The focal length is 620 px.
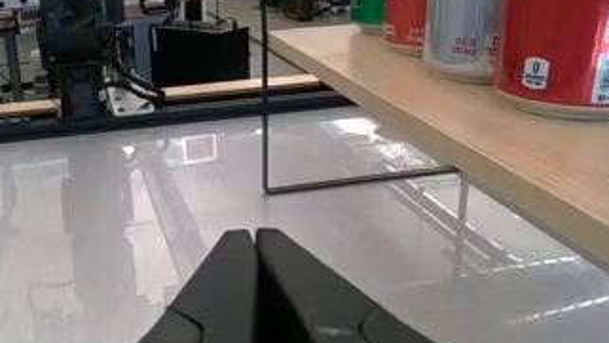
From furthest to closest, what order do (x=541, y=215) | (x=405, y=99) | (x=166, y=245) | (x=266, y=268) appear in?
(x=166, y=245) > (x=405, y=99) > (x=541, y=215) > (x=266, y=268)

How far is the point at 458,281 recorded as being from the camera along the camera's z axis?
433 mm

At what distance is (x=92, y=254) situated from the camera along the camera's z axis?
452 mm

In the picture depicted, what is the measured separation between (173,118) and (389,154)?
269 millimetres

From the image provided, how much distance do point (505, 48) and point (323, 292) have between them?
251mm

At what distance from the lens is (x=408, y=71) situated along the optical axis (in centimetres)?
36.5

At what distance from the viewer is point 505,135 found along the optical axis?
27.0 centimetres

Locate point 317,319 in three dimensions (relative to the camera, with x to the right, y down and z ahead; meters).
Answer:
(0.001, 0.018, 0.075)

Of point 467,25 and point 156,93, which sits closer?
point 467,25

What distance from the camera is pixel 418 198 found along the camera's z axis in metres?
0.56

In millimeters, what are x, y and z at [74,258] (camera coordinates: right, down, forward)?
(-174, 67, 448)

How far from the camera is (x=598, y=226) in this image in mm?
208

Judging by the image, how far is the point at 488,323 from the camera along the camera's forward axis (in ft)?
1.29

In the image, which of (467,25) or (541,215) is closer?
(541,215)

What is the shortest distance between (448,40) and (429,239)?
187mm

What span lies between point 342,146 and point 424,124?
394 mm

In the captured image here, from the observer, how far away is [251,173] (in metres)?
0.61

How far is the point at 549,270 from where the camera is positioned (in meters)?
0.45

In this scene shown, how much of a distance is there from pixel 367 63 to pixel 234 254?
306 mm

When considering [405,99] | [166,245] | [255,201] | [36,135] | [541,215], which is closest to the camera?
[541,215]

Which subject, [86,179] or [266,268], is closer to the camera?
[266,268]

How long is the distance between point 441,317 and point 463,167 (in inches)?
6.25

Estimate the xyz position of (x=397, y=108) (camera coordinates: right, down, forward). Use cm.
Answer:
(4.3, -3.0, 31.0)
